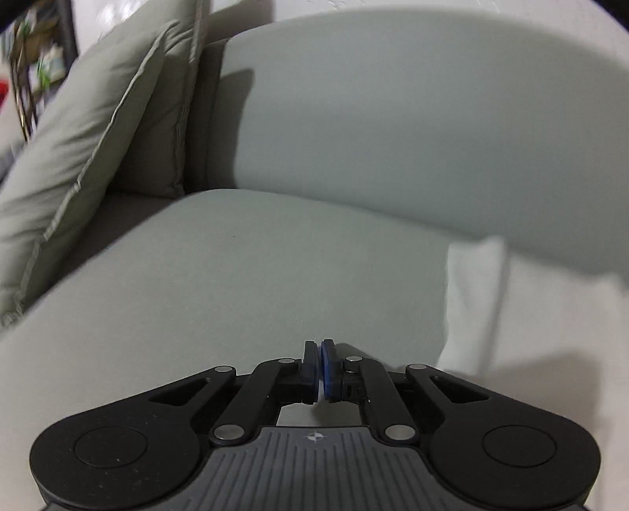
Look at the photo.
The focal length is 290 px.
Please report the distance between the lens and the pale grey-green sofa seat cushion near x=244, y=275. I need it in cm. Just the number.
21.8

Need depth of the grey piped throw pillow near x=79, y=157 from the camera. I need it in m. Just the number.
0.256

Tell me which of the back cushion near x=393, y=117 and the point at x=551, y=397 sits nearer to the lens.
point at x=551, y=397

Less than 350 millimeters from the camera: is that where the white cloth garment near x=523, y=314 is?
yes

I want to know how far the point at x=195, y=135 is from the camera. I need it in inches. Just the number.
17.2

